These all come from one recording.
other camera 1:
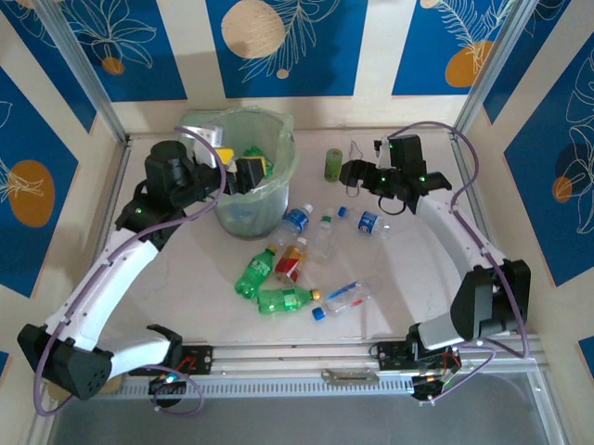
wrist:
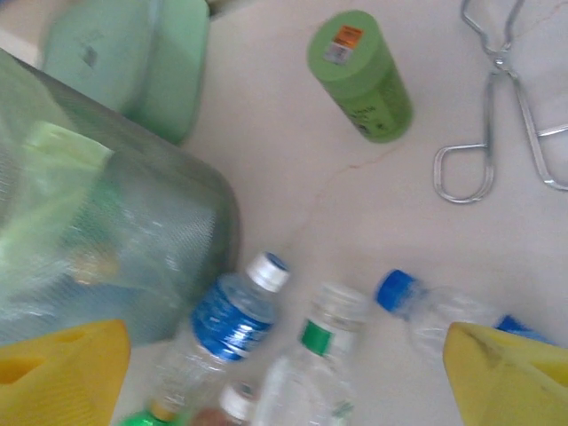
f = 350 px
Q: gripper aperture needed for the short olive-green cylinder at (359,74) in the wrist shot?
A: 47mm.
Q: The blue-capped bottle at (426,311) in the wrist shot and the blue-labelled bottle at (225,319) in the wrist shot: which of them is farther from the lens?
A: The blue-labelled bottle.
